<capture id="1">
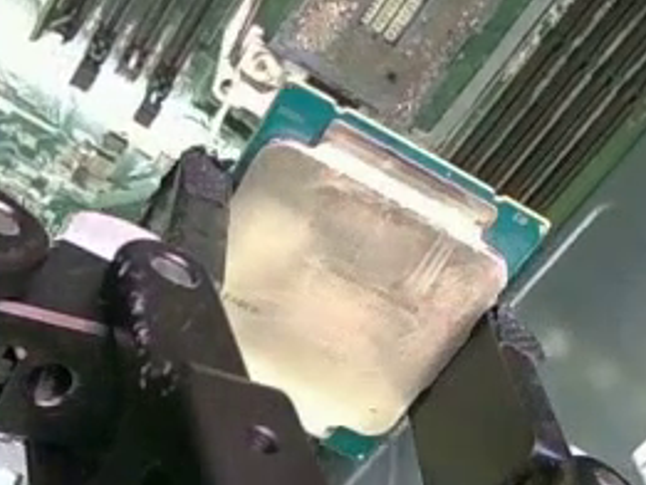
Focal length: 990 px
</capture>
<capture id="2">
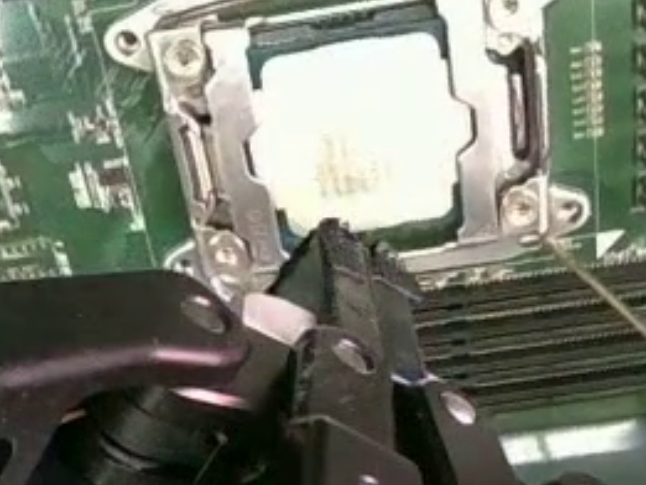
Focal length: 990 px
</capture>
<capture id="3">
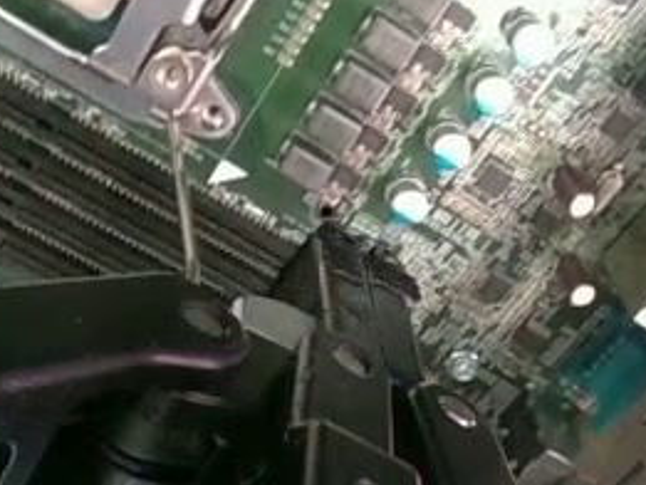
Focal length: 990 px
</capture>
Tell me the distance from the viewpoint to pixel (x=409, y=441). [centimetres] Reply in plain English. It's roughly 11.7 centimeters from the lens.
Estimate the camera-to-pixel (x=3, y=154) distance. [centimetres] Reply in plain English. 21.2 centimeters, roughly.
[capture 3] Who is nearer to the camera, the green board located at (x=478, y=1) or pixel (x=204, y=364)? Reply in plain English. That would be pixel (x=204, y=364).
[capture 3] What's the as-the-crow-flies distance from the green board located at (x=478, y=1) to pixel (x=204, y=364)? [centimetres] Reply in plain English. The distance is about 12.2 centimeters.
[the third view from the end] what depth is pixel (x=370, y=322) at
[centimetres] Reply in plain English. Close to 14.8 centimeters.
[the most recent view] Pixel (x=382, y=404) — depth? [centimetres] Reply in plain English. Around 11.4 centimeters.
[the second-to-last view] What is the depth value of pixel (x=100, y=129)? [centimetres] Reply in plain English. 22.7 centimeters or so.
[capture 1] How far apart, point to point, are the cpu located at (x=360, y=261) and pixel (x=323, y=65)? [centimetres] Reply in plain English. approx 16.6 centimeters
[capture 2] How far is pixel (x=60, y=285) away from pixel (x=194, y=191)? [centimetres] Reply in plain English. I get 12.7 centimeters.
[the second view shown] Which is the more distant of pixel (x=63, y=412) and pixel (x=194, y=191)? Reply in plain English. Looks like pixel (x=194, y=191).
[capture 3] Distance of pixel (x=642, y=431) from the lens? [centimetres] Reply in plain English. Roughly 21.9 centimeters from the viewpoint.
